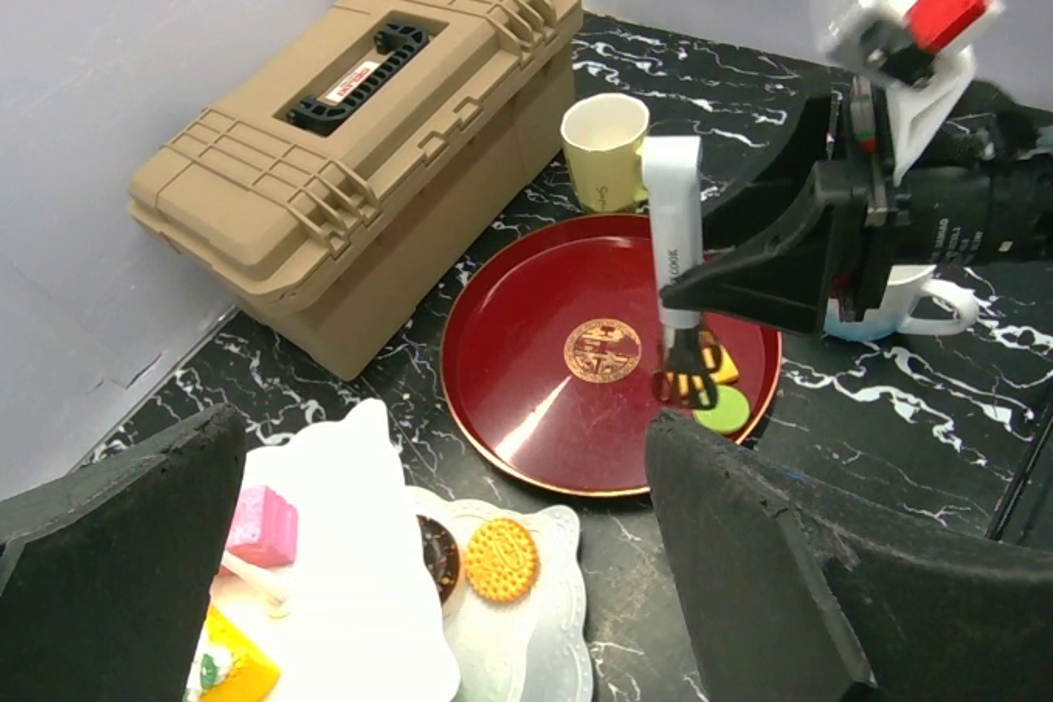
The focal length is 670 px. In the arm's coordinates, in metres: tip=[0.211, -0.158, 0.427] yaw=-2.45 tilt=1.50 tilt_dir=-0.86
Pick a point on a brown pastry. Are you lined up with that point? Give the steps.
Brown pastry: pixel (500, 550)
Where the gripper would land if it went straight down: (582, 686)
Gap right in the picture ≈ -0.032 m
Gap up in the picture ≈ 0.055 m
Picture right, in the arm's axes = (cos(yaw), sin(yaw)) = (cos(-2.45), sin(-2.45)) = (-0.770, -0.638)
Picture up, in the arm's axes = (-sin(yaw), cos(yaw)) = (0.638, -0.770)
Move = gap right × picture right + gap up × picture up = -0.032 × (-0.770, -0.638) + 0.055 × (0.638, -0.770) = (0.060, -0.022) m
Goal = tip + move = (0.211, -0.158) + (0.060, -0.022) = (0.271, -0.180) m
Length of the move = √(0.060² + (-0.022)²) = 0.064 m
Lined up (within 0.02 m)? 0.064 ≥ 0.02, so no
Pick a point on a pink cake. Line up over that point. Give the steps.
Pink cake: pixel (261, 535)
Where the gripper would land if it went straight down: (582, 686)
Gap right in the picture ≈ -0.116 m
Gap up in the picture ≈ 0.026 m
Picture right, in the arm's axes = (cos(yaw), sin(yaw)) = (cos(-2.45), sin(-2.45)) = (-0.770, -0.638)
Picture up, in the arm's axes = (-sin(yaw), cos(yaw)) = (0.638, -0.770)
Move = gap right × picture right + gap up × picture up = -0.116 × (-0.770, -0.638) + 0.026 × (0.638, -0.770) = (0.106, 0.054) m
Goal = tip + move = (0.211, -0.158) + (0.106, 0.054) = (0.317, -0.104) m
Length of the move = √(0.106² + 0.054²) = 0.119 m
Lined up before moving (within 0.02 m)? 0.119 ≥ 0.02, so no
